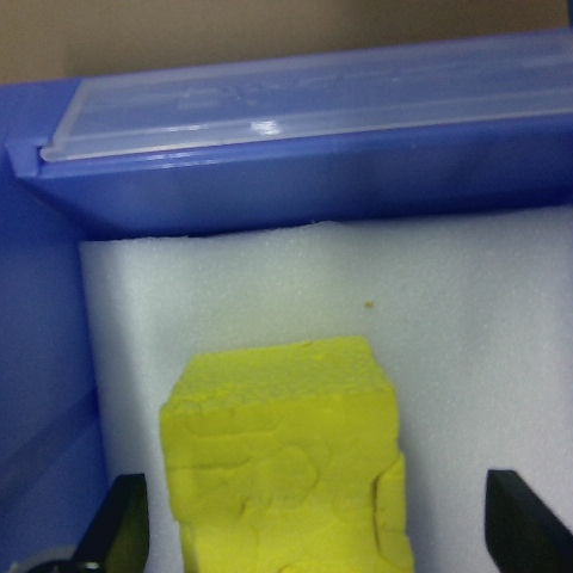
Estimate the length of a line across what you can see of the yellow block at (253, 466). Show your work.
True size ≈ 5.7 cm
Opposite edges: (166, 475), (401, 452)
Size in pixels = √((401 - 166)² + (475 - 452)²) = 236 px
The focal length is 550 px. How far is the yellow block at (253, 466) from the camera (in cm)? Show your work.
Depth = focal length × true size / size in pixels = 550 × 5.7 / 236 = 13.3 cm
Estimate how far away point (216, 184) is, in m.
0.161
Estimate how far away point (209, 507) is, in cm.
13.5
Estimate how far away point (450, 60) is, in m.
0.159
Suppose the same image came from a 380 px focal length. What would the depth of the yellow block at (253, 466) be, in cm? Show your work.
Depth = focal length × true size / size in pixels = 380 × 5.7 / 236 = 9.2 cm
